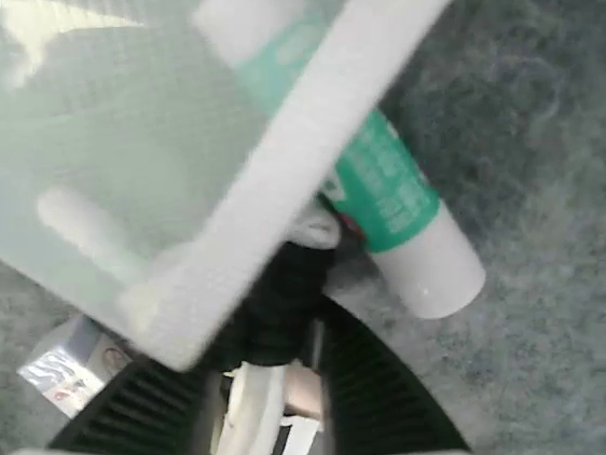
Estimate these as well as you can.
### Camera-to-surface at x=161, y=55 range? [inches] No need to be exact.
4 inches

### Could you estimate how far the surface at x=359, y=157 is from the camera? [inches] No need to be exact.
4 inches

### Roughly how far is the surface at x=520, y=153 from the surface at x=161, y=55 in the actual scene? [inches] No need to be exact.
3 inches

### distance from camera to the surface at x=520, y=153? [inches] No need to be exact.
5 inches

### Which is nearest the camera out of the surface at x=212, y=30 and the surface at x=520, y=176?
The surface at x=212, y=30

